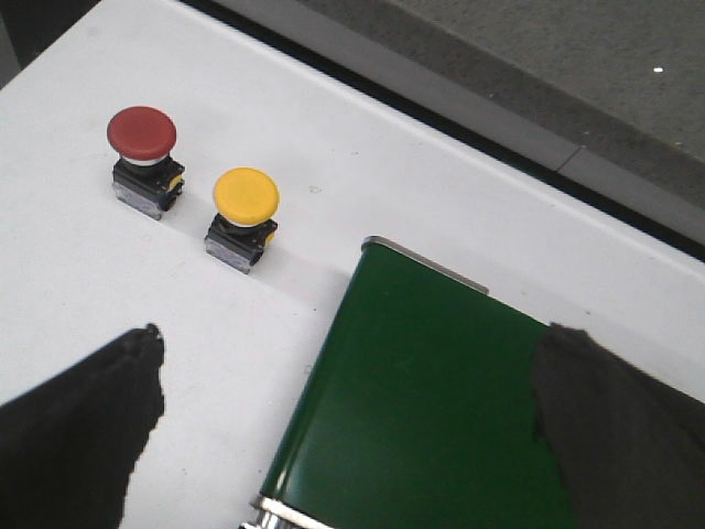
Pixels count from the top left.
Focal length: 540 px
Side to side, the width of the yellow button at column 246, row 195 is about 1.4 inches.
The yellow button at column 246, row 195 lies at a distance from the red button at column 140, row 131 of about 2.8 inches.
